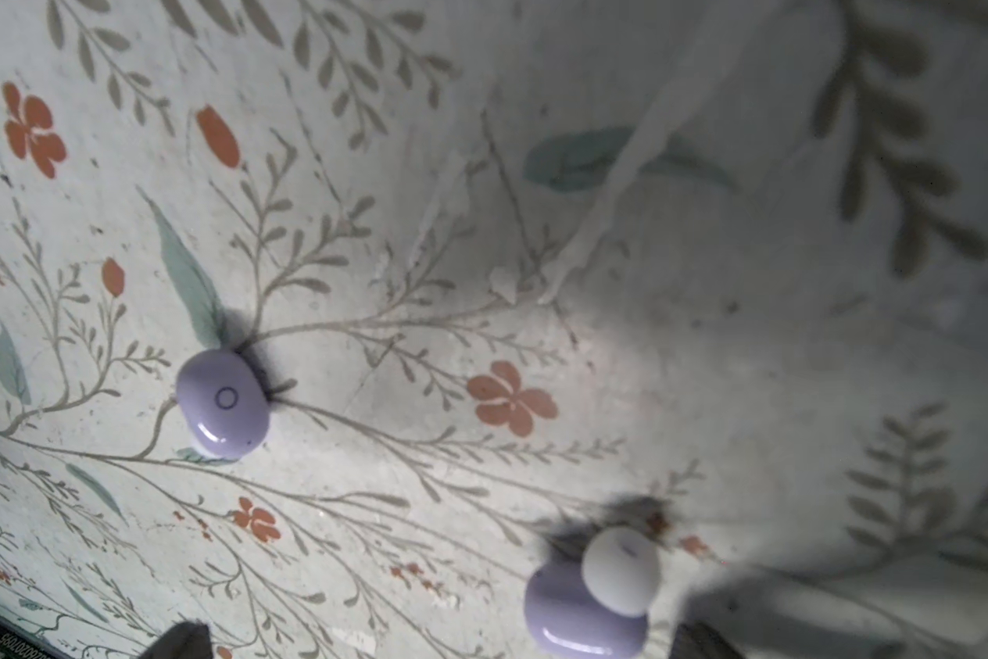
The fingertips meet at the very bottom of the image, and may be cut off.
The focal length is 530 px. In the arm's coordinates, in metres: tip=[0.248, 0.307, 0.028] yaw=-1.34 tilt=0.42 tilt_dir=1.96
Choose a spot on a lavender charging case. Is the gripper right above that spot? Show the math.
Lavender charging case: at (575, 628)
Where the gripper would land: (488, 564)
Gap right in the picture ≈ 0.020 m
Gap up in the picture ≈ 0.010 m, after correcting for the viewing angle (in raw pixels, the point is below the landing spot)
Picture right, in the arm's axes = (cos(yaw), sin(yaw)) = (cos(-1.34), sin(-1.34)) = (0.229, -0.973)
Picture up, in the arm's axes = (-sin(yaw), cos(yaw)) = (0.973, 0.229)
Move = gap right × picture right + gap up × picture up = 0.020 × (0.229, -0.973) + 0.010 × (0.973, 0.229) = (0.014, -0.017) m
Target = tip + move = (0.248, 0.307) + (0.014, -0.017) = (0.262, 0.290) m
Distance to move = √(0.014² + (-0.017)²) = 0.022 m
Lined up (within 0.02 m)? 0.022 ≥ 0.02, so no
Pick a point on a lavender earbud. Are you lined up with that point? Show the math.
Lavender earbud: at (221, 397)
Where the gripper would land: (488, 564)
Gap right in the picture ≈ -0.051 m
Gap up in the picture ≈ 0.035 m
Picture right, in the arm's axes = (cos(yaw), sin(yaw)) = (cos(-1.34), sin(-1.34)) = (0.229, -0.973)
Picture up, in the arm's axes = (-sin(yaw), cos(yaw)) = (0.973, 0.229)
Move = gap right × picture right + gap up × picture up = -0.051 × (0.229, -0.973) + 0.035 × (0.973, 0.229) = (0.022, 0.058) m
Target = tip + move = (0.248, 0.307) + (0.022, 0.058) = (0.270, 0.365) m
Distance to move = √(0.022² + 0.058²) = 0.062 m
Lined up (within 0.02 m)? 0.062 ≥ 0.02, so no
